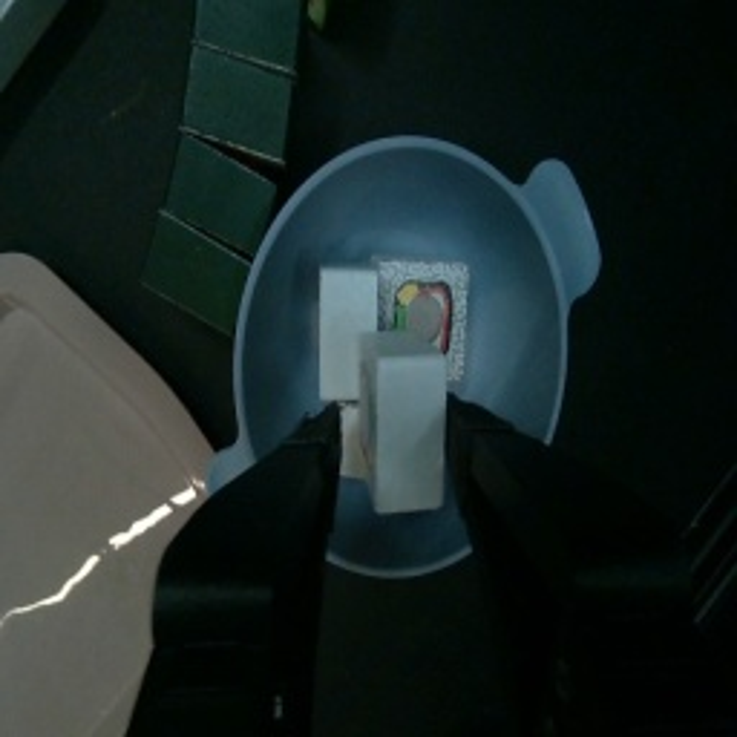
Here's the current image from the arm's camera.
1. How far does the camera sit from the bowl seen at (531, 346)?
approximately 183mm
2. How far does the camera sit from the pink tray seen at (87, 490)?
approximately 204mm
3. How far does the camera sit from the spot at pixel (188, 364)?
approximately 207mm
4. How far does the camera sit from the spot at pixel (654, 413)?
approximately 233mm
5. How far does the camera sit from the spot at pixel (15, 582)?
approximately 206mm
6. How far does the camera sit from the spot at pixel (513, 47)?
approximately 202mm
